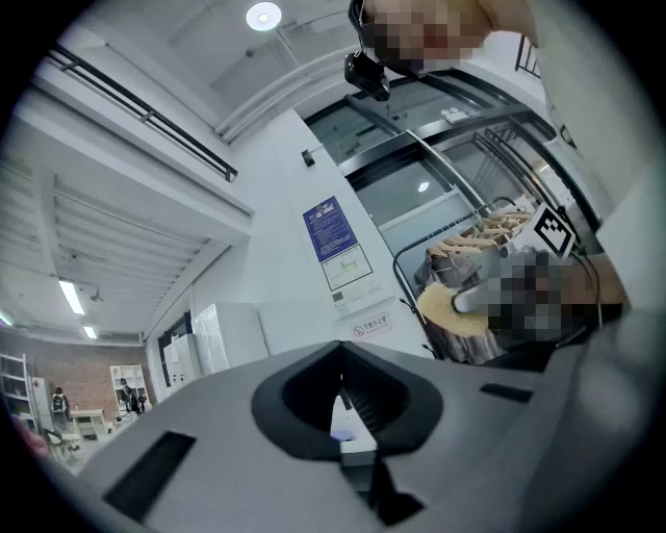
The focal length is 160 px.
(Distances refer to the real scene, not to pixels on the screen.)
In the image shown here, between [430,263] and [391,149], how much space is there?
4.277 ft

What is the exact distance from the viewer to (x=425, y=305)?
0.19 metres

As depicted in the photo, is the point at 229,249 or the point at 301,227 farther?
the point at 229,249

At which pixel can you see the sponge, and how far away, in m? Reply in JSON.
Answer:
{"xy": [450, 305], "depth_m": 0.165}

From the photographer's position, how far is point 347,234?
3.438 ft

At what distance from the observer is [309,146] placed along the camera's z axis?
4.673ft

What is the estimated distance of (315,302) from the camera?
105.2cm

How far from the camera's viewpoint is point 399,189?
1.42 m

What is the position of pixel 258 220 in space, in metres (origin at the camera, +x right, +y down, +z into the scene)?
(-0.766, -0.464, 1.455)

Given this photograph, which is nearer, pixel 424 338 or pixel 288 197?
pixel 424 338

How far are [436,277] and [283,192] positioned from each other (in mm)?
1476

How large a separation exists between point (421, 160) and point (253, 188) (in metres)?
1.95

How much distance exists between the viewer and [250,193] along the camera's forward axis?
1.64m

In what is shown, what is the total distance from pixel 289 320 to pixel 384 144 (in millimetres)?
1938

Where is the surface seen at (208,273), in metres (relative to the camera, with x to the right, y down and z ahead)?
(-1.537, 0.086, 1.614)

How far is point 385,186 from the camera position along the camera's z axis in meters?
1.48

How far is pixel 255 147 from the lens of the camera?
6.443 feet

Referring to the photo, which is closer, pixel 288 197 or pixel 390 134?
pixel 288 197
